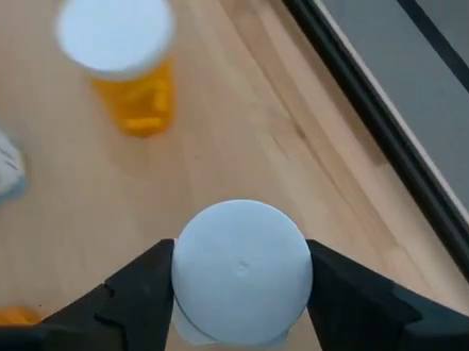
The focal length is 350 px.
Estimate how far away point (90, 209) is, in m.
0.182
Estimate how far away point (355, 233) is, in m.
0.329
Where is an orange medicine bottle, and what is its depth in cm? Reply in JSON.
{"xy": [116, 32], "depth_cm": 13.4}
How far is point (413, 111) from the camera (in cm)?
129.9
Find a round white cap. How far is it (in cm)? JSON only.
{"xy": [240, 262], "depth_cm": 9.6}
